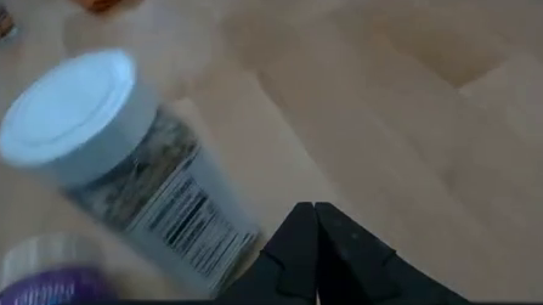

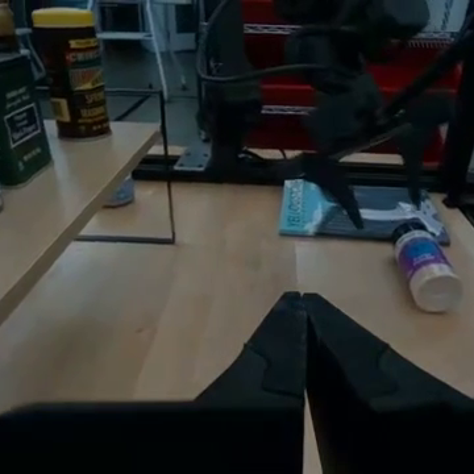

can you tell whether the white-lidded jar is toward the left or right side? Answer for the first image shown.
Left.
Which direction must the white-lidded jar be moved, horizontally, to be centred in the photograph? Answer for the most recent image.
Left.
